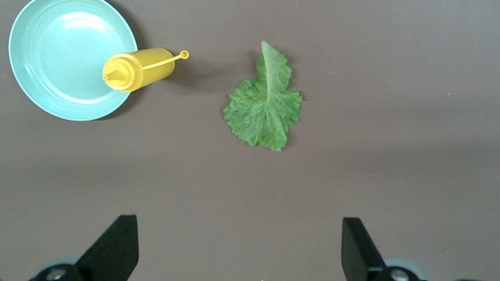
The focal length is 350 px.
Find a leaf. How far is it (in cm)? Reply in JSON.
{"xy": [262, 110], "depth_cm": 54.8}
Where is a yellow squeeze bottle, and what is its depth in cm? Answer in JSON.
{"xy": [129, 70], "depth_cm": 39.9}
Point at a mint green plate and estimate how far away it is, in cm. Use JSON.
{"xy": [67, 33], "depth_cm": 53.5}
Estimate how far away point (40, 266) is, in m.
0.626
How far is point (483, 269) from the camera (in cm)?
61.1
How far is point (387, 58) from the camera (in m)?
0.542
